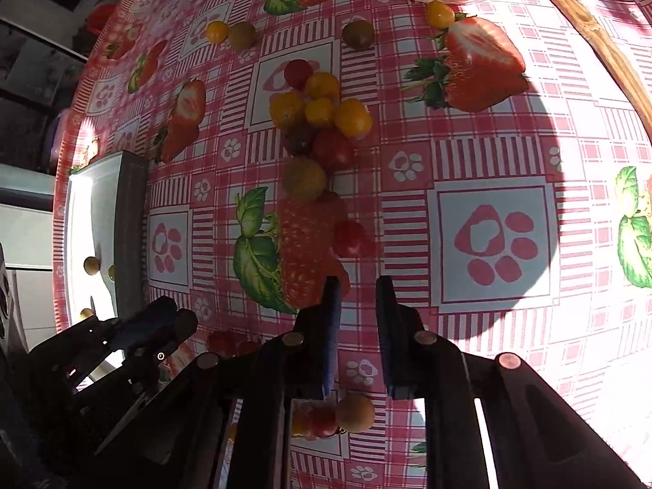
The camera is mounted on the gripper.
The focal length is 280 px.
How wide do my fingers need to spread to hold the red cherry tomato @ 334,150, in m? 0.026 m.
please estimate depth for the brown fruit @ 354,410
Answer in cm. 12.9 cm.
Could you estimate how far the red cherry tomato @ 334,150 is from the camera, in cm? 14.9 cm.
